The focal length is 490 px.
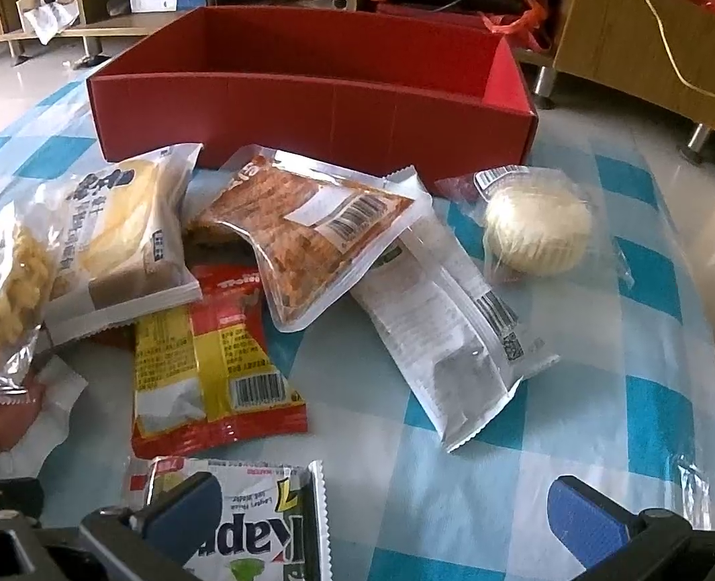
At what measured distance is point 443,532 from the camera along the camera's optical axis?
0.182 m

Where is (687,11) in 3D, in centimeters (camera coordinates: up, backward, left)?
(52.7, -64.7, -56.4)

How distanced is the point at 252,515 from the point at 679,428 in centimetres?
21.6

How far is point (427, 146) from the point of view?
0.287m

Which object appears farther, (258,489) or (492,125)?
(492,125)

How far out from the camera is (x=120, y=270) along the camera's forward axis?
207 mm

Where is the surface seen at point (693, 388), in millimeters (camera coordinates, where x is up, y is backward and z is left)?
(-51, -241, -196)

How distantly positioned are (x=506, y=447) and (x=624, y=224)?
20.3 cm

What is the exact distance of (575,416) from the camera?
0.218m

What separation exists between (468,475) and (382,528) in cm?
4.4

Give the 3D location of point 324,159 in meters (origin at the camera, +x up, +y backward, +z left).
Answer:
(0.082, -0.305, 0.021)

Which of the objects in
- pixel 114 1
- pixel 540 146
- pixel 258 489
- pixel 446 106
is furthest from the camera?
pixel 114 1

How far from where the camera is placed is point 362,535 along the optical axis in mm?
181

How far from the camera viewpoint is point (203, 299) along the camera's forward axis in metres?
0.213

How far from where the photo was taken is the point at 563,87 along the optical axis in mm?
1067

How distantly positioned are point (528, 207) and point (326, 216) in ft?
0.345

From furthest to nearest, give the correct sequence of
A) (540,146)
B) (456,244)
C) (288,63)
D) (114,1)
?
1. (114,1)
2. (288,63)
3. (540,146)
4. (456,244)

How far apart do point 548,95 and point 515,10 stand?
209mm

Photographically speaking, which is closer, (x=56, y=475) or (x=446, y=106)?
(x=56, y=475)

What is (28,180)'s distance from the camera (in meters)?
0.316

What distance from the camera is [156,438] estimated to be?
0.189m

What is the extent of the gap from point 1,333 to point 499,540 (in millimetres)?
231

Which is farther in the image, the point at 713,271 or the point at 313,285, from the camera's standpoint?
the point at 713,271
